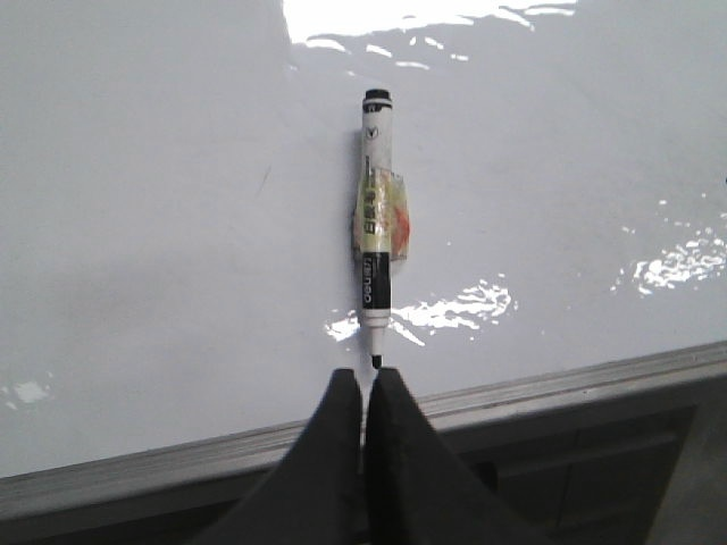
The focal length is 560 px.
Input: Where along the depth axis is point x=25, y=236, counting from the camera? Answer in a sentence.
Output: It's about 0.277 m away.
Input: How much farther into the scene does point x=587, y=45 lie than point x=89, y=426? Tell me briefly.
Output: Close to 0.050 m.
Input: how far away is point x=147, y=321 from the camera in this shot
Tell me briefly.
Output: Estimated at 0.279 m.
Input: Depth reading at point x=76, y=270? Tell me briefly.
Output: Roughly 0.278 m.
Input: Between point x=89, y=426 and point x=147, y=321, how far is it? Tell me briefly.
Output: About 0.055 m.
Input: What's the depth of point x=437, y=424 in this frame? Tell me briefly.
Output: Roughly 0.289 m.
